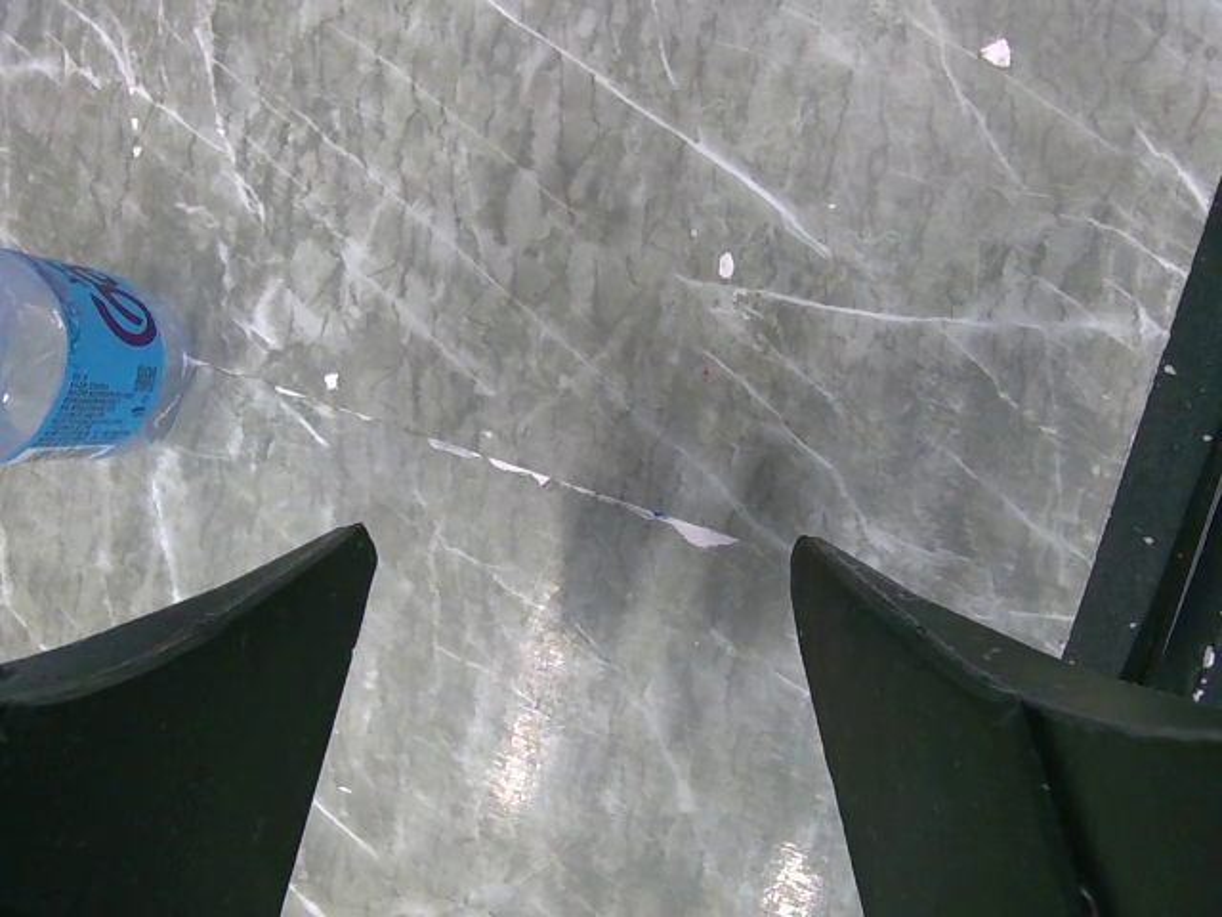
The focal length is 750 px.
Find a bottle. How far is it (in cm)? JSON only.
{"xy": [96, 367], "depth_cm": 22.0}
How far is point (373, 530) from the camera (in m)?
0.260
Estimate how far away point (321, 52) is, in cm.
27.0
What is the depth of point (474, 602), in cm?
25.4
